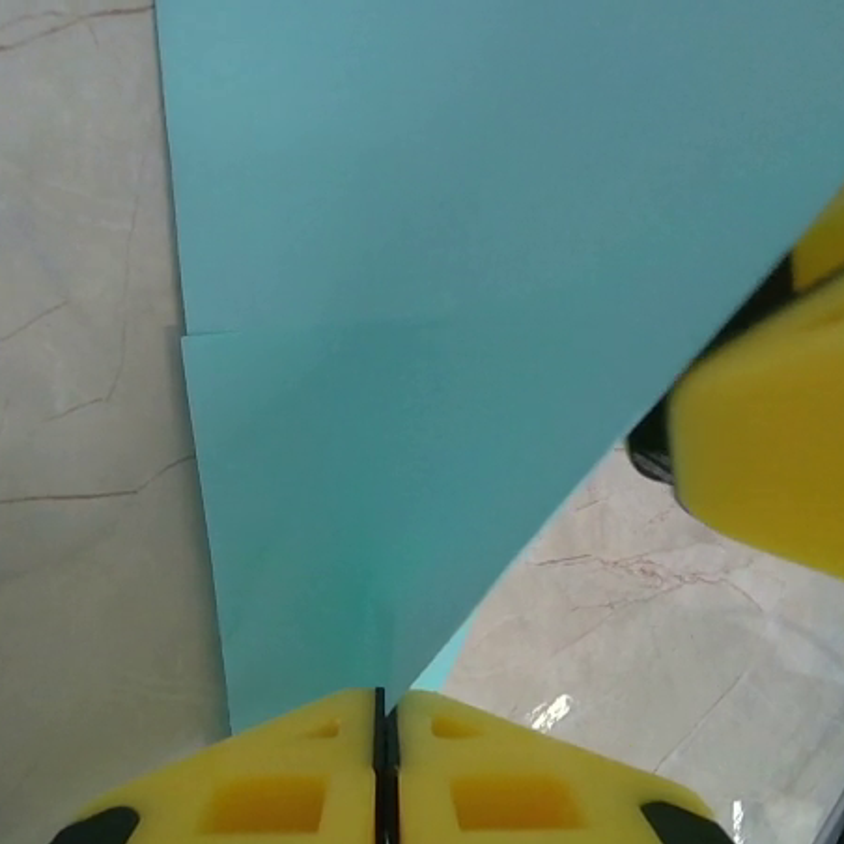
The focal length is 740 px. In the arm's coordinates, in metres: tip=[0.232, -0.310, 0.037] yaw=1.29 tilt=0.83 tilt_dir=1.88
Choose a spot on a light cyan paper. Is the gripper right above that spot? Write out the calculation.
Light cyan paper: at (471, 219)
Where the gripper would land: (308, 694)
Gap right in the picture ≈ 0.022 m
Gap up in the picture ≈ 0.069 m
Picture right, in the arm's axes = (cos(yaw), sin(yaw)) = (cos(1.29), sin(1.29)) = (0.277, 0.961)
Picture up, in the arm's axes = (-sin(yaw), cos(yaw)) = (-0.961, 0.277)
Move = gap right * picture right + gap up * picture up = 0.022 * (0.277, 0.961) + 0.069 * (-0.961, 0.277) = (-0.060, 0.040) m
Goal = tip + move = (0.232, -0.310) + (-0.060, 0.040) = (0.172, -0.270) m
Length of the move = sqrt((-0.060)^2 + 0.040^2) = 0.072 m
Lined up (within 0.02 m)? 0.072 >= 0.02, so no
